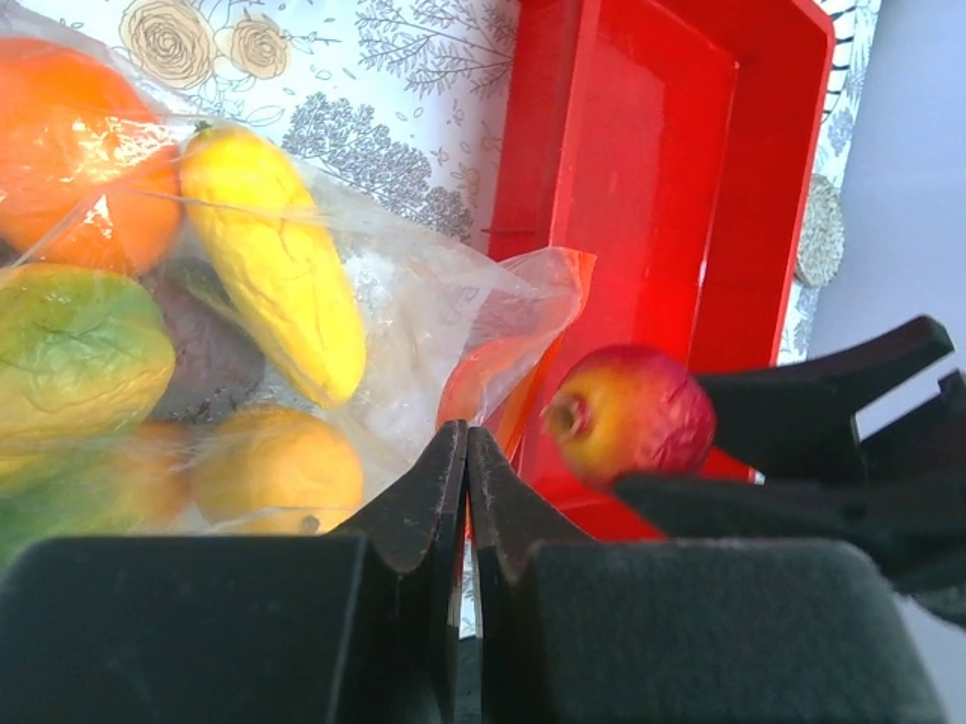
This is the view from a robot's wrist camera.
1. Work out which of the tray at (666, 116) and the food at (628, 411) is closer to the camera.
I'd say the food.
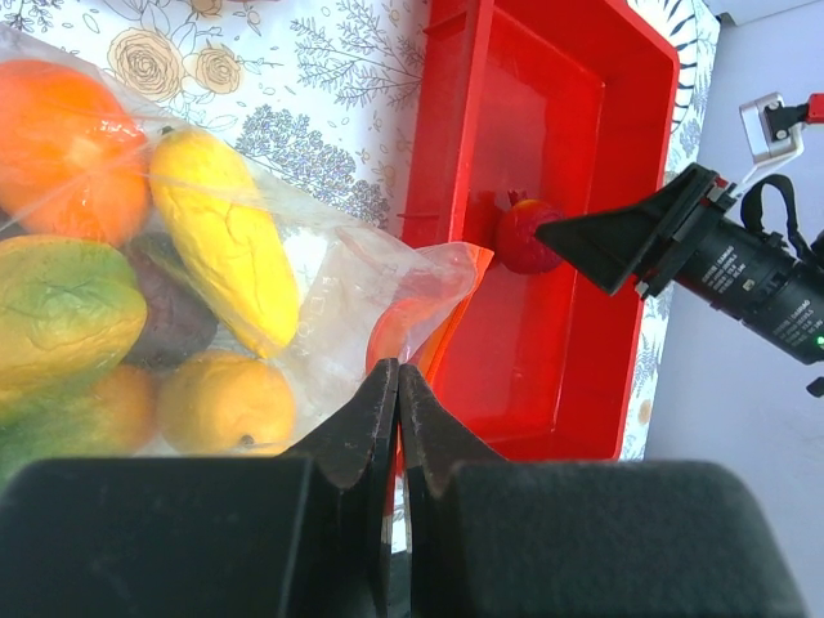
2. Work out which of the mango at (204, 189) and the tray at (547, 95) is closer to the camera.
I'd say the mango.
